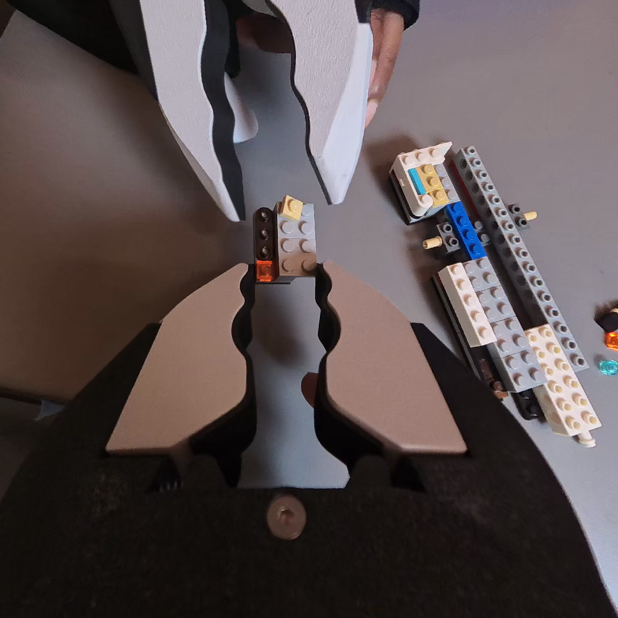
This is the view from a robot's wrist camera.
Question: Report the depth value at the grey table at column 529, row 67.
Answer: 21.9 centimetres

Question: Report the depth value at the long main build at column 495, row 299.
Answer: 16.6 centimetres

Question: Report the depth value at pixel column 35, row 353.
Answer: 15.9 centimetres

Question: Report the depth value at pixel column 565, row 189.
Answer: 20.1 centimetres

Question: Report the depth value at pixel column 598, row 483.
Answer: 16.9 centimetres

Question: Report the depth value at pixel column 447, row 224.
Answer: 17.4 centimetres

